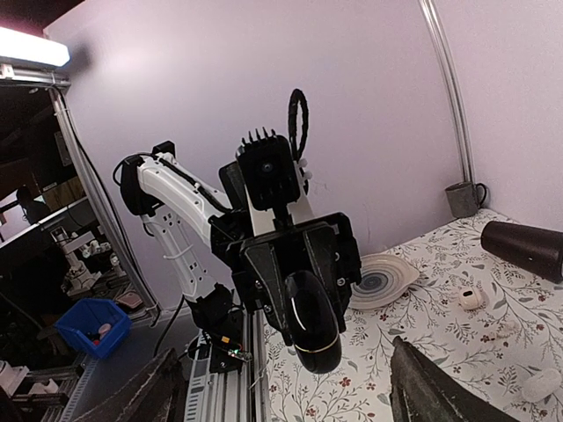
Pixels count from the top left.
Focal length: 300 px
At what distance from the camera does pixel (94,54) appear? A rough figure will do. Pixel (94,54) sits about 60 cm away.
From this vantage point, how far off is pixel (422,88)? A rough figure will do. I'd estimate 72 cm.
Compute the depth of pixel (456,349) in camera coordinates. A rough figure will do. About 40 cm from the camera.
